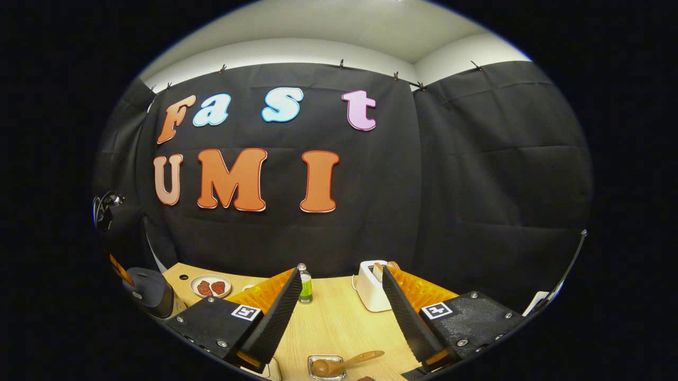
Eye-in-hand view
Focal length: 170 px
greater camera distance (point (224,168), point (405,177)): point (405,177)
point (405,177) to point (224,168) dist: 905 millimetres
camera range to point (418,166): 888 millimetres
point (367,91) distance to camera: 830 millimetres
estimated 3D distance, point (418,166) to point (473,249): 594 millimetres
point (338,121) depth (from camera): 780 millimetres
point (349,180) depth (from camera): 791 millimetres
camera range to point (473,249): 518 millimetres
